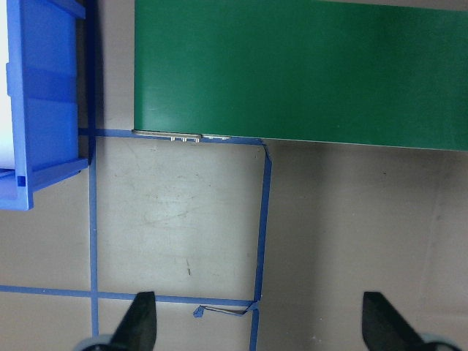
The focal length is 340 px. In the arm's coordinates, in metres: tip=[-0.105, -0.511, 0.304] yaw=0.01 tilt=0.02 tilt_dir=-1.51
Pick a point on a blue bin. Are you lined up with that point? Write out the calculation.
Blue bin: at (41, 67)
Where the gripper would land: (246, 188)
Error right in the image ≈ -0.215 m
Error up in the image ≈ 0.149 m
Image right, in the arm's axes = (cos(yaw), sin(yaw)) = (cos(0.01), sin(0.01)) = (1.000, 0.010)
Image up, in the arm's axes = (-sin(yaw), cos(yaw)) = (-0.010, 1.000)
Move = error right * image right + error up * image up = -0.215 * (1.000, 0.010) + 0.149 * (-0.010, 1.000) = (-0.216, 0.147) m
Target = tip + move = (-0.105, -0.511) + (-0.216, 0.147) = (-0.321, -0.364) m
Length of the move = sqrt((-0.216)^2 + 0.147^2) = 0.261 m
Lined up (within 0.02 m)? 0.261 >= 0.02, so no
